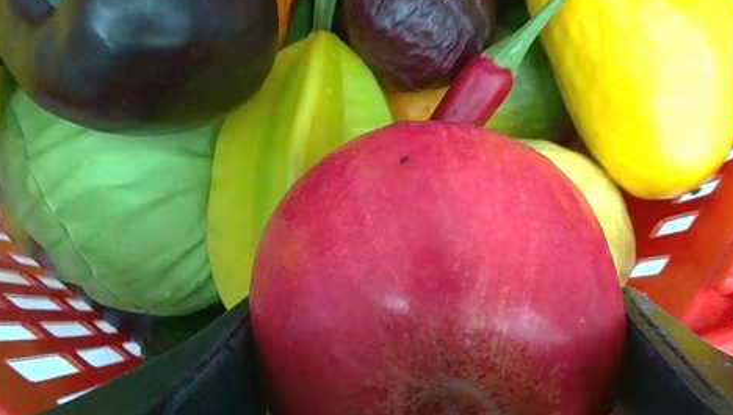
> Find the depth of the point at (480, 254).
4.2 inches
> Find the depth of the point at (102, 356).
9.0 inches
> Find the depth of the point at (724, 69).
7.4 inches
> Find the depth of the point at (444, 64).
7.7 inches
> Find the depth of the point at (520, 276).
4.1 inches
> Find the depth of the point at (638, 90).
7.4 inches
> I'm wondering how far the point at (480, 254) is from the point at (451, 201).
0.4 inches
